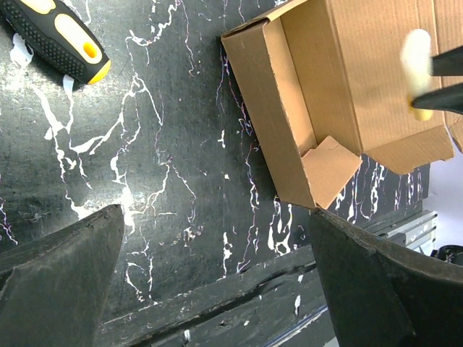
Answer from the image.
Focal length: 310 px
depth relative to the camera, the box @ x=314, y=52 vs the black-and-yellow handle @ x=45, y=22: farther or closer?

Farther.

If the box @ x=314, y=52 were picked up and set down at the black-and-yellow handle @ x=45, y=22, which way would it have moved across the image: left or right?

Left.

